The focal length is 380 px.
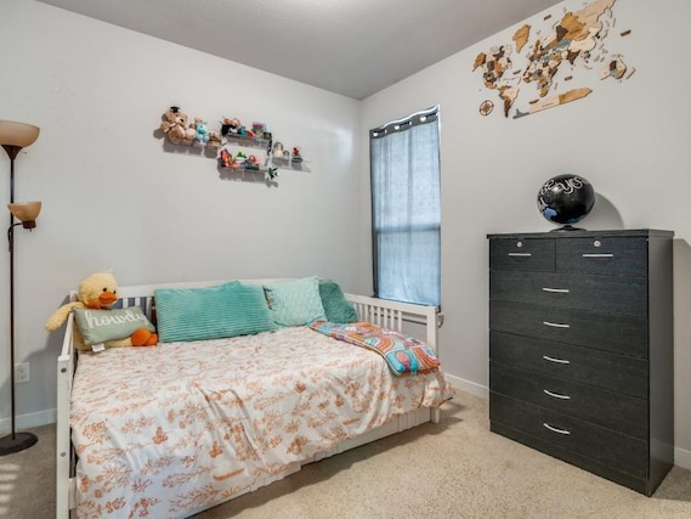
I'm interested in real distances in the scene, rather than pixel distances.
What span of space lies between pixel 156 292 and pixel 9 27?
1670 mm

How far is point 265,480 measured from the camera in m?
1.63

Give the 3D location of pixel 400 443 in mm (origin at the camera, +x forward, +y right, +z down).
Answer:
(2044, 291, 984)

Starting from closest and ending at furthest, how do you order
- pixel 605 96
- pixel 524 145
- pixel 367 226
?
pixel 605 96
pixel 524 145
pixel 367 226

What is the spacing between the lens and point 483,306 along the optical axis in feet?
8.76

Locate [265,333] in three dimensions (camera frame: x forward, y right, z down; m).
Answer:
(2.43, -0.52, 0.48)

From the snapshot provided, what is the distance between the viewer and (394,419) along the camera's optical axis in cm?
207

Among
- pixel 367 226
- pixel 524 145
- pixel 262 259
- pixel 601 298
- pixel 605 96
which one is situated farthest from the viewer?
pixel 367 226

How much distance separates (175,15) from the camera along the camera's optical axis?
2.28 meters

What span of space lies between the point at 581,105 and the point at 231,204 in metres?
2.35

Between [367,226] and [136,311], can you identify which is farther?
[367,226]

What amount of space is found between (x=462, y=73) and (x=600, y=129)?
3.53 feet

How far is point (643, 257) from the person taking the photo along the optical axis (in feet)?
5.27

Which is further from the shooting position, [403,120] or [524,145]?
[403,120]

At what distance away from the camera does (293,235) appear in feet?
10.5

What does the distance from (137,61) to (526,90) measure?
99.2 inches

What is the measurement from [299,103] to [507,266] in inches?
86.4

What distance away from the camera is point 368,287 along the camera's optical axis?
3588 millimetres

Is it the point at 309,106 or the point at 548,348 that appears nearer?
the point at 548,348

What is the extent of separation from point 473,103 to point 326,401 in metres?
2.23

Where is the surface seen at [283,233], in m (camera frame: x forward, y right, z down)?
(3.16, -0.52, -0.21)

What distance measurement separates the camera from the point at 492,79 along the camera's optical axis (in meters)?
2.59

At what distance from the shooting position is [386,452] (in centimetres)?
195
